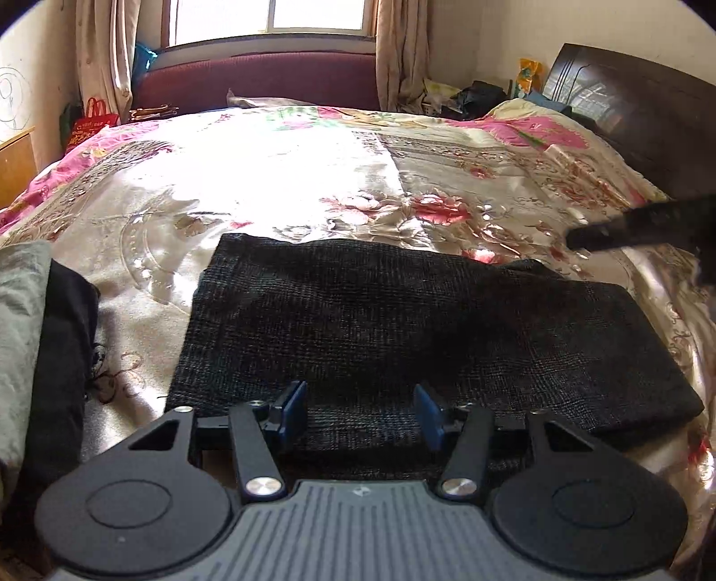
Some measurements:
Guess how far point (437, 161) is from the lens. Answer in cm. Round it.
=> The range from the camera to point (437, 161) is 65cm.
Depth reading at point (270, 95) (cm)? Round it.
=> Point (270, 95) sits 172cm from the camera.
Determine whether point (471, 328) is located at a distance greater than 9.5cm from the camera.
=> Yes.
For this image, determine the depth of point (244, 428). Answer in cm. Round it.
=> The range from the camera to point (244, 428) is 9cm.
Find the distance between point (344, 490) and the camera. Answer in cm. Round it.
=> Measured from the camera, point (344, 490) is 6cm away.
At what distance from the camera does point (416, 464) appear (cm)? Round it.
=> The image puts point (416, 464) at a depth of 14cm.
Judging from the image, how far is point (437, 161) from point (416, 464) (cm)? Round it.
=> Between point (437, 161) and point (416, 464), the distance is 65cm.
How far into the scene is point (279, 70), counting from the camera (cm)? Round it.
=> Looking through the camera, point (279, 70) is about 166cm away.
